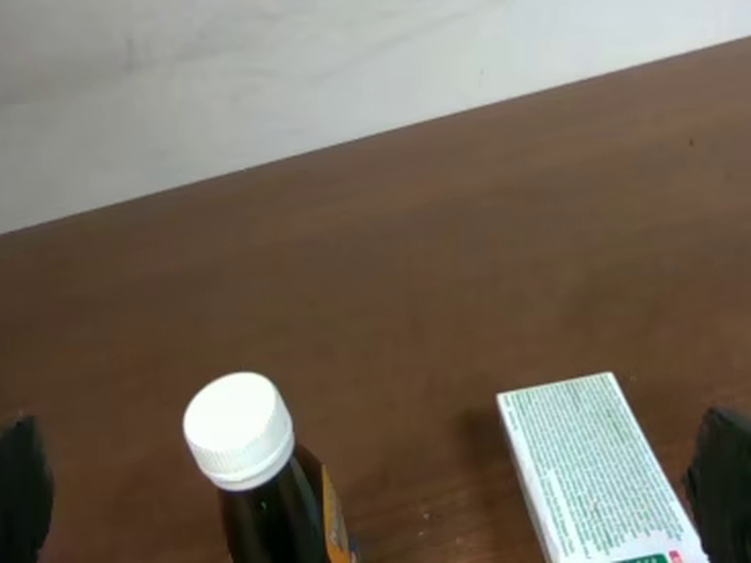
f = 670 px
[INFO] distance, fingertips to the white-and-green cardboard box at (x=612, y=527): 6.8 inches
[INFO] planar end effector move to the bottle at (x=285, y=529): Left 1.0 inches, then down 3.5 inches
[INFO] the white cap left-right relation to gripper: Left
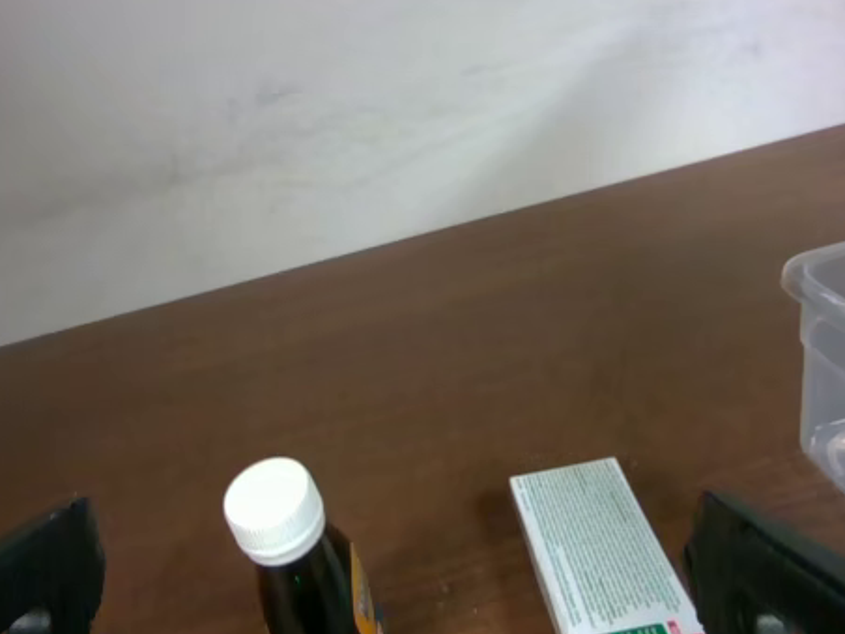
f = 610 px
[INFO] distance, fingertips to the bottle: 4.1 inches
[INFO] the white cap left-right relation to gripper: Left
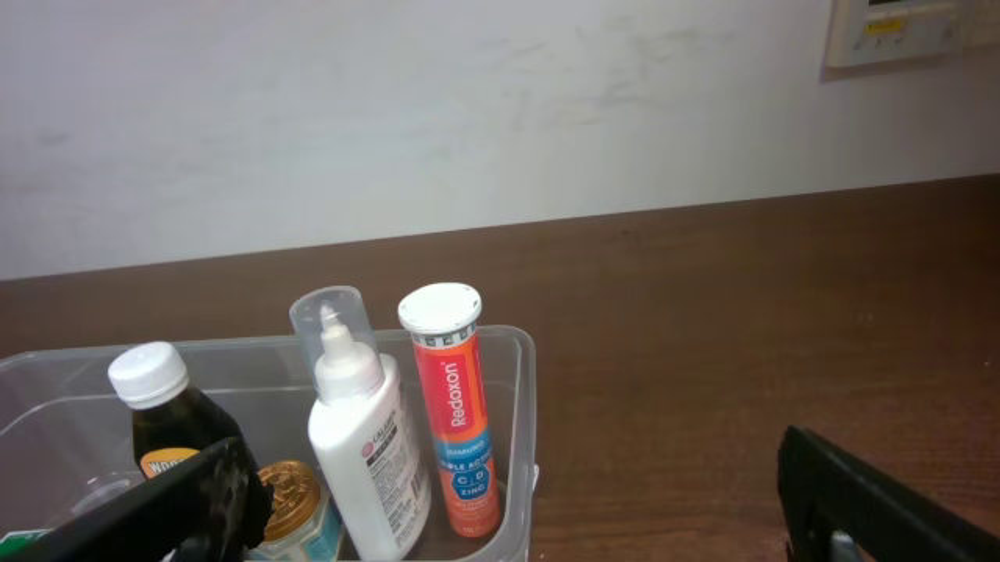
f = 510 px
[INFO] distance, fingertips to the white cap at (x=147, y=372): 8.3 inches
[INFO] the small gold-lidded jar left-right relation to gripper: Left
